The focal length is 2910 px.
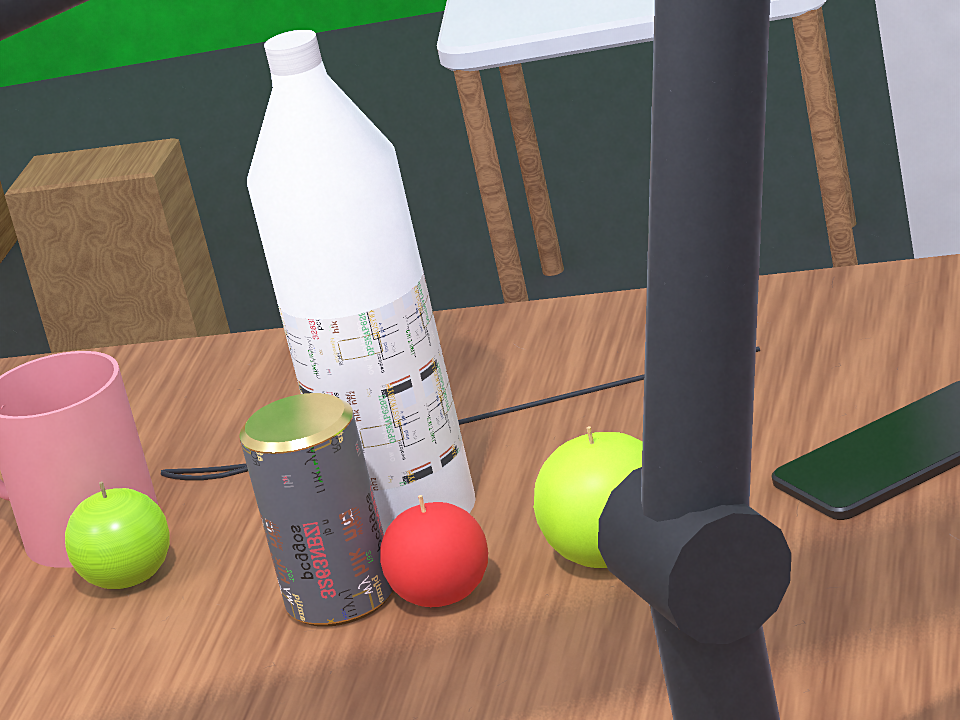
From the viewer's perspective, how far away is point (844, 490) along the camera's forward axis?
1.68 metres

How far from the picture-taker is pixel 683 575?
4.259ft

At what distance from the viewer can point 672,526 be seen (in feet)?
4.29

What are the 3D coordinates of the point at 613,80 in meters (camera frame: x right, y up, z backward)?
(0.200, 0.418, -4.357)

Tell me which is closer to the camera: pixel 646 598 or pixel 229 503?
pixel 646 598

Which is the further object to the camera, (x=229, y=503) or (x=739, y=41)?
(x=229, y=503)

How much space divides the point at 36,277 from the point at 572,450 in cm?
181.1

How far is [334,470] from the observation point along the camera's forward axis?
163.8cm

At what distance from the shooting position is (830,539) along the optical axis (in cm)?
165.4

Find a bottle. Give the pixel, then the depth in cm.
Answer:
[354,280], 167.4 cm

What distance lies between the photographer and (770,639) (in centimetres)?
157.3

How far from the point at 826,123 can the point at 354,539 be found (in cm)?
168.8

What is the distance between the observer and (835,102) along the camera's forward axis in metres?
3.64

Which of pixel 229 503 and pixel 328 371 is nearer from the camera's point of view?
pixel 328 371

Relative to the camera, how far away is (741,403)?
129.7 centimetres

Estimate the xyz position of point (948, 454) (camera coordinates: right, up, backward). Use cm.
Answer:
(27.3, -5.5, -169.7)

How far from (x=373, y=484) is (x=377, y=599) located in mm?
82

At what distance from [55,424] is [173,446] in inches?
6.98
